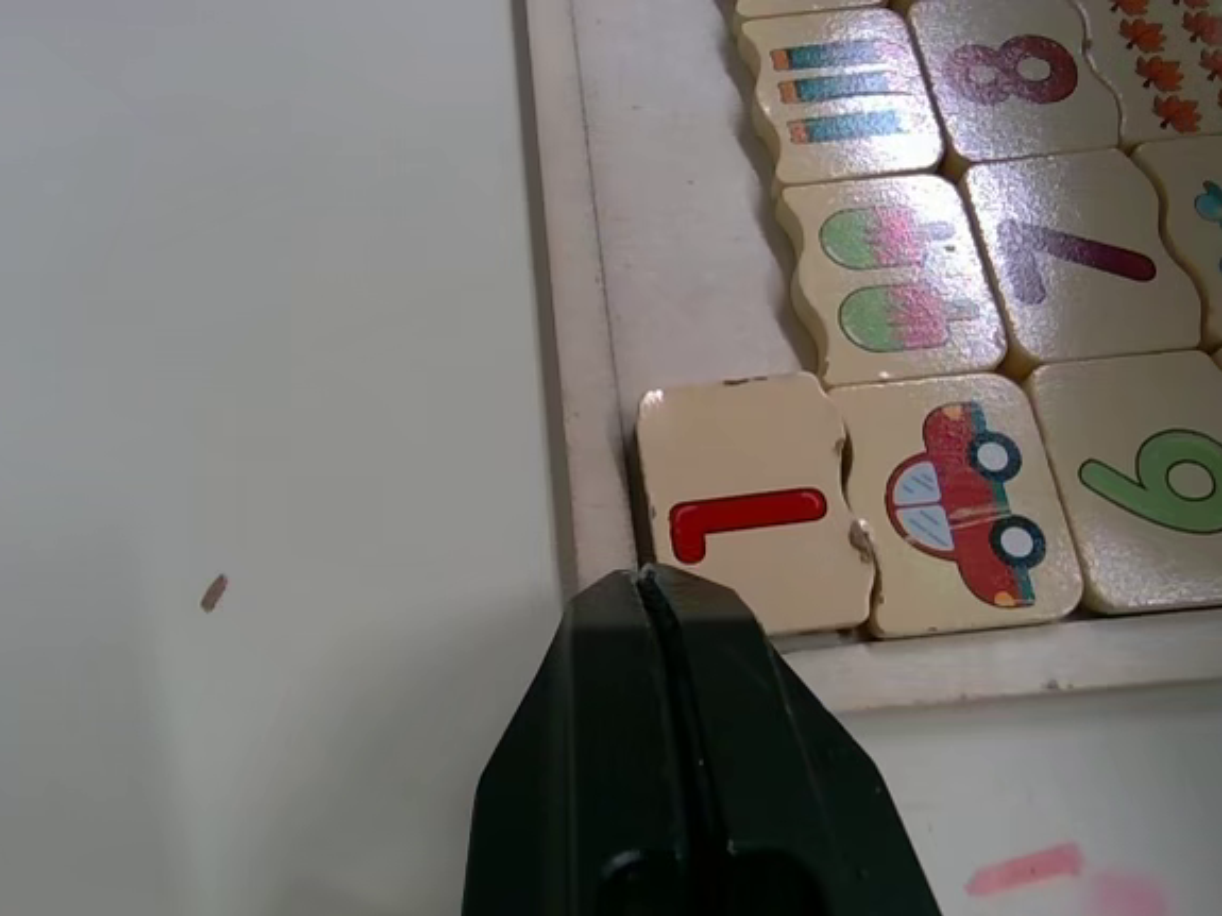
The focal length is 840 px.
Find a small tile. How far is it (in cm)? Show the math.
Location: (948, 483)
Endpoints: (941, 380), (977, 628)
Size in pixels = sqrt((977 - 941)^2 + (628 - 380)^2) = 251 px
Actual size: about 3.5 cm
Depth = focal length * actual size / size in pixels = 840 * 3.5 / 251 = 11.7 cm
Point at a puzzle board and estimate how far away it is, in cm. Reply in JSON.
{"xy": [664, 239], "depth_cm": 13.2}
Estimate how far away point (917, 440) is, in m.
0.116
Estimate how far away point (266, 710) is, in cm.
11.2
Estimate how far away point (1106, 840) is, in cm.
10.2
